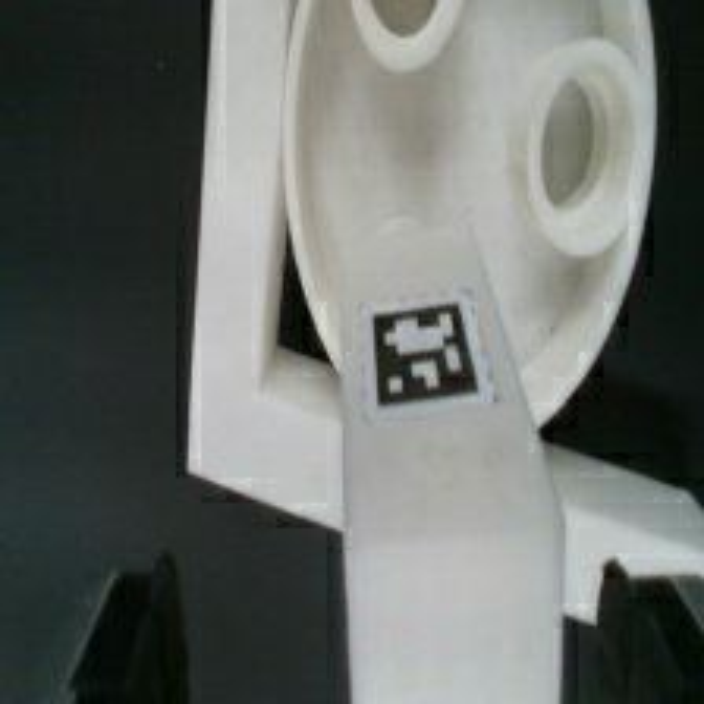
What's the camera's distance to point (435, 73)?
Approx. 15.7 centimetres.
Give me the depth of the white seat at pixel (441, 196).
Approx. 16.2 centimetres.
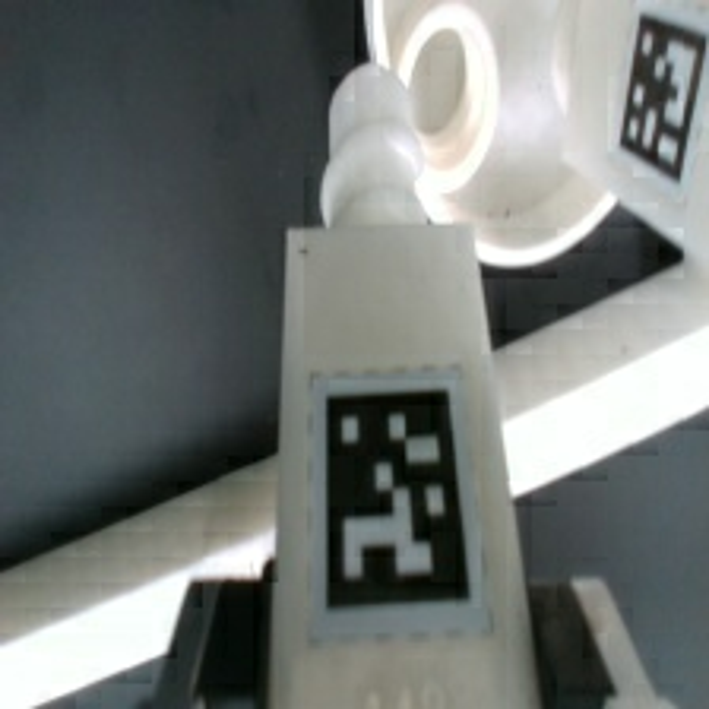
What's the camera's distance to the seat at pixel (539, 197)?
Approx. 18.5 centimetres.
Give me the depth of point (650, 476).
Approx. 23.5 centimetres.
